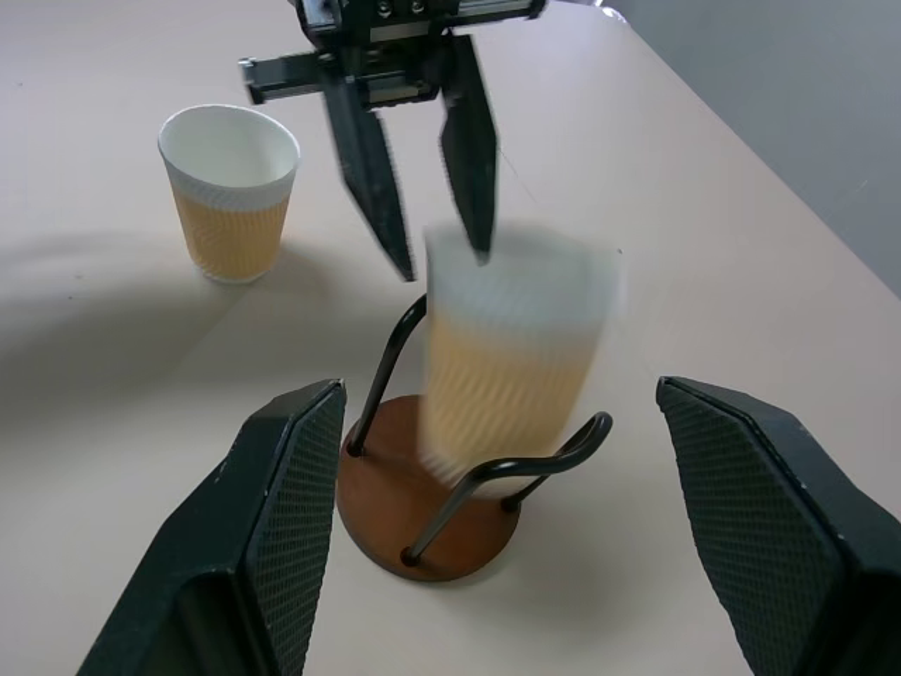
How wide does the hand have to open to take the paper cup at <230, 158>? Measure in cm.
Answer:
roughly 6.7 cm
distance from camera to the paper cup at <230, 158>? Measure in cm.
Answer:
roughly 33.4 cm
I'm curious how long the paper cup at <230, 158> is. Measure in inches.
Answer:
roughly 4.0 in
